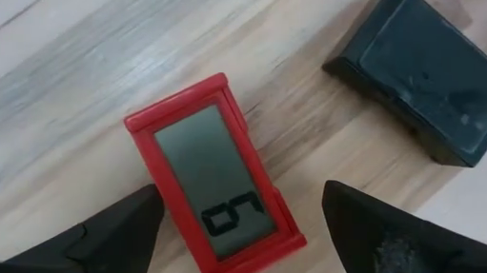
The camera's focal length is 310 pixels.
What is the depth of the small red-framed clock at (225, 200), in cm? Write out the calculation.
Actual span ≈ 6.0 cm
Opposite edges: (173, 95), (259, 269)
Span in pixels = sqrt((259 - 173)^2 + (269 - 95)^2) = 194 px
Distance from the camera = focal length * actual span / span in pixels = 310 * 6.0 / 194 = 9.6 cm
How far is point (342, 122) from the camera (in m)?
0.107
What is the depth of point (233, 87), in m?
0.103
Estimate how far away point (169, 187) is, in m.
0.094
